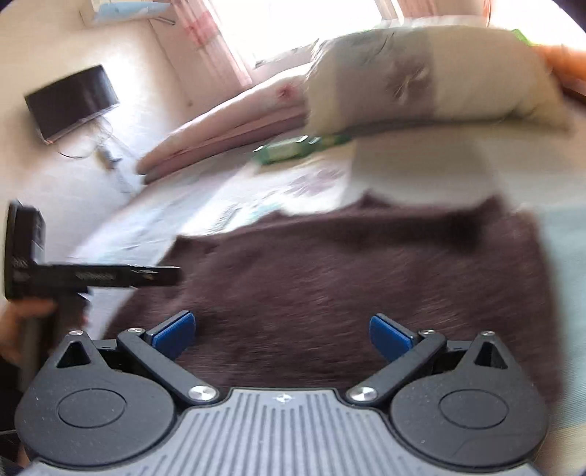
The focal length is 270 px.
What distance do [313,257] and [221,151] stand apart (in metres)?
0.896

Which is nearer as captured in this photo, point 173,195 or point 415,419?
point 415,419

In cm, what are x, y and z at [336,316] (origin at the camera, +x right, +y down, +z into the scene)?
(3.6, 5.0, 19.4)

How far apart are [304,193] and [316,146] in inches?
8.85

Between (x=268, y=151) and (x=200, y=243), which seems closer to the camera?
(x=200, y=243)

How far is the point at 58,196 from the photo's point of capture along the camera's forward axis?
116.4 centimetres

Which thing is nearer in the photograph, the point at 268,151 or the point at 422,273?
the point at 422,273

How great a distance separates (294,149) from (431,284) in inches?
22.00

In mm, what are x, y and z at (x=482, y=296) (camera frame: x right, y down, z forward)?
(136, 33, 152)

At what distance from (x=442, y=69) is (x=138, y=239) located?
845mm

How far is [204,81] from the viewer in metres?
2.123

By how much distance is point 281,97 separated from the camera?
0.804 meters

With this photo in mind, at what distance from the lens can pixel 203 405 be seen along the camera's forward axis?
0.169 feet

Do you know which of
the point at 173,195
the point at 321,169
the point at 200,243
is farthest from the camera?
the point at 173,195

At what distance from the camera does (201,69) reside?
2.042m

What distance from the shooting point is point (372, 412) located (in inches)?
1.91

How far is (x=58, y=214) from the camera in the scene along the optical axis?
1.157m

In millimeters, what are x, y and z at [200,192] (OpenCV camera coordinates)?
(-239, -155, 717)

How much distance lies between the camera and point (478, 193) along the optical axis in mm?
316

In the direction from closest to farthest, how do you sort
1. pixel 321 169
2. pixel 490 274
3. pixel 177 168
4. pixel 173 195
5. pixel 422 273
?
pixel 490 274 → pixel 422 273 → pixel 321 169 → pixel 173 195 → pixel 177 168

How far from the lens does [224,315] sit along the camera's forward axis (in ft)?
0.763

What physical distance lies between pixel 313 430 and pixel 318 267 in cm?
20.0

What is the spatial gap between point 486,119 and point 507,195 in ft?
0.994
